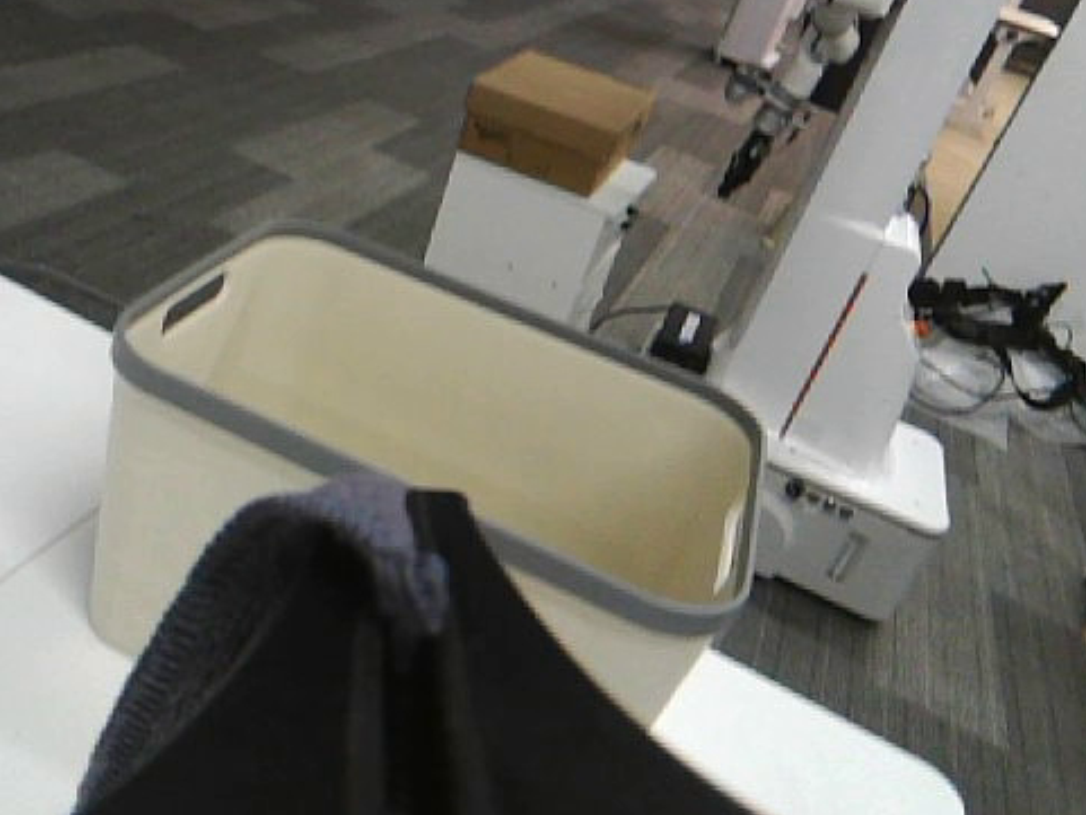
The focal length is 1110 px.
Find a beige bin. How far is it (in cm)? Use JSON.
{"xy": [308, 357], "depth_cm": 81.1}
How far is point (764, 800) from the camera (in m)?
0.70
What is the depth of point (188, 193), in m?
2.90
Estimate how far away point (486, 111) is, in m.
2.13
